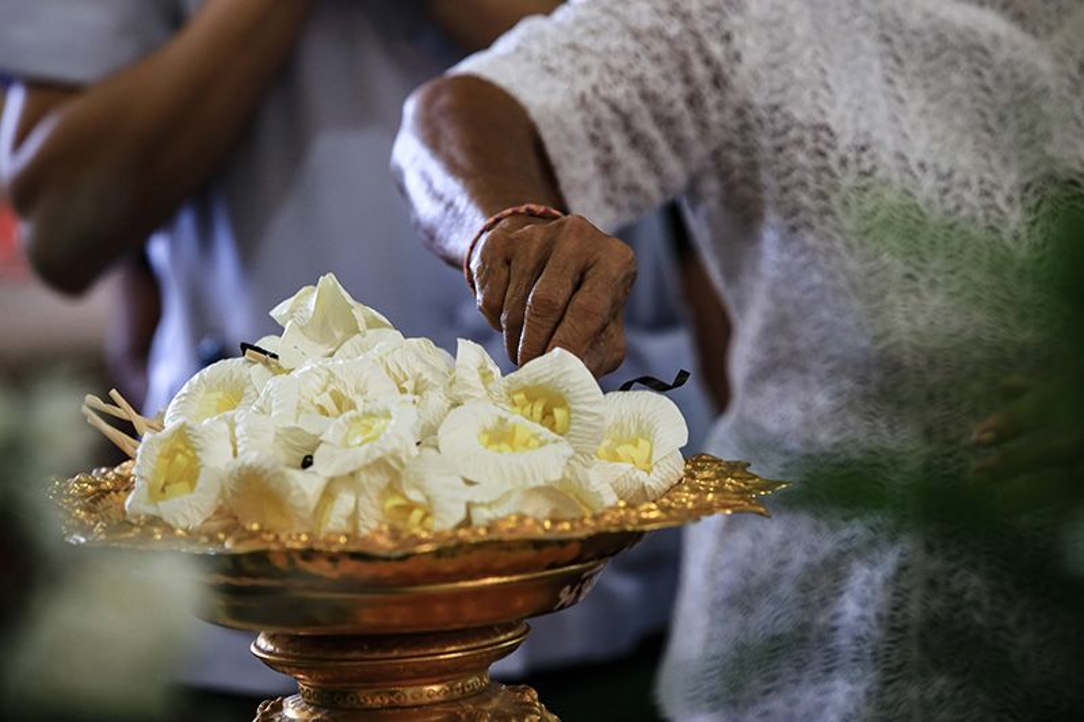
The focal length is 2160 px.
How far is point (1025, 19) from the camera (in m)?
1.835
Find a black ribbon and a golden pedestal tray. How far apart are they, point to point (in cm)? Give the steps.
Black ribbon: pixel (657, 382), depth ≈ 124.1 cm
Golden pedestal tray: pixel (401, 591), depth ≈ 104.5 cm
Offset in the image plane ≈ 16.7 cm
Depth offset = 124.1 - 104.5 = 19.6 cm
Straight-line distance = √(offset in the image plane² + depth offset²) = √(16.7² + 19.6²) = 25.7 cm
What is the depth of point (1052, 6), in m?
1.819
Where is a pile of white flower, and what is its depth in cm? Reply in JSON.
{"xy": [396, 432], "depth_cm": 105.7}
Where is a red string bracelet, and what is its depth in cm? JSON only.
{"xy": [497, 220], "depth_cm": 146.3}
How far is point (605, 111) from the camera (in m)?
1.788
